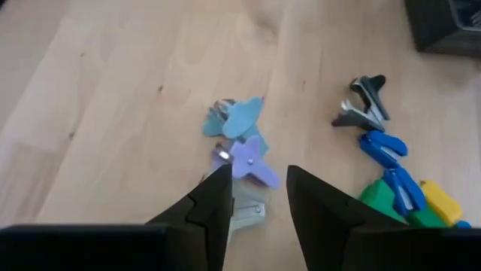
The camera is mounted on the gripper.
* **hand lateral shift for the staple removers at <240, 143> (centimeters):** 1.0 to the left
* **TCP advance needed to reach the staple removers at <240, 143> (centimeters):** 5.8
